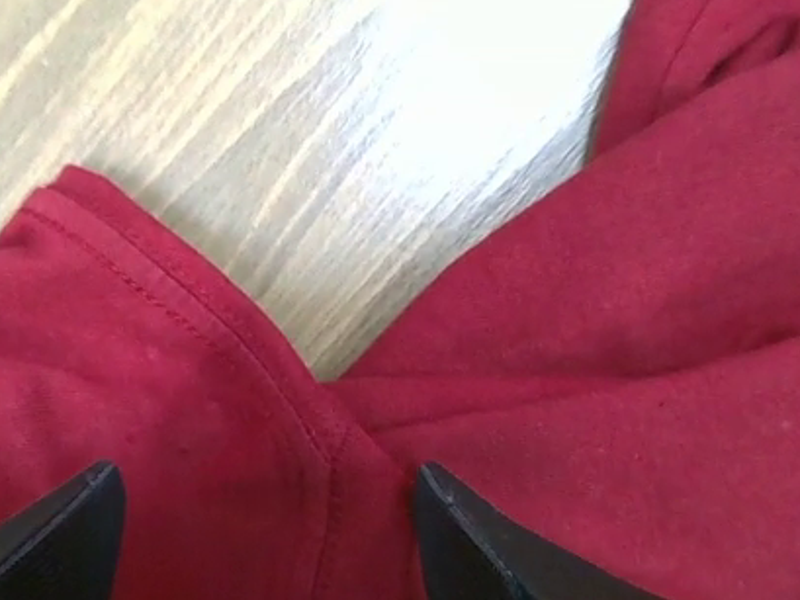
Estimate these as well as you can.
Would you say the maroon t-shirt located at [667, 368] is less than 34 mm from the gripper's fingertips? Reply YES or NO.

NO

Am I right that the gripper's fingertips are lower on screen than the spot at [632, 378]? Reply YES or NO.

YES

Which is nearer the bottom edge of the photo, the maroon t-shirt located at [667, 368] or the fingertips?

the fingertips

